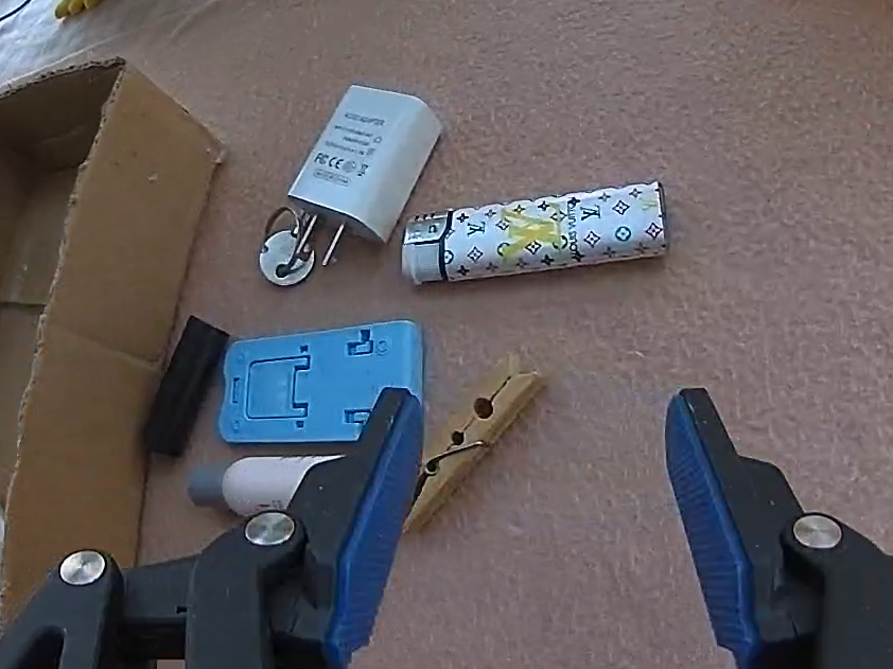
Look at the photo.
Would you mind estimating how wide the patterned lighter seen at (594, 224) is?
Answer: 0.022 m
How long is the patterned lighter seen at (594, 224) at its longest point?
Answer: 0.081 m
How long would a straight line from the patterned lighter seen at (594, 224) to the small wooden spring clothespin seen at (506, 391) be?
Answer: 0.054 m
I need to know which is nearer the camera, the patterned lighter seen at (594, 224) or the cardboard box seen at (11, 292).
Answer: the patterned lighter
